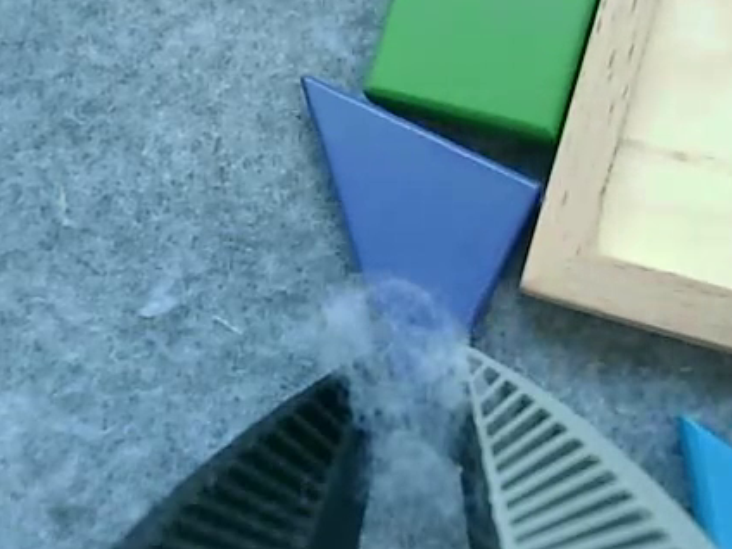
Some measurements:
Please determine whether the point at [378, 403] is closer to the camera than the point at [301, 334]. yep
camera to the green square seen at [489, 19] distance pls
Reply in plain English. 13.1 cm.
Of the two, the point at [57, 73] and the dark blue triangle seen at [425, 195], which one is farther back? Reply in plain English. My answer is the point at [57, 73].
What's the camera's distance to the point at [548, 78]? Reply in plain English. It's about 12.8 cm away.
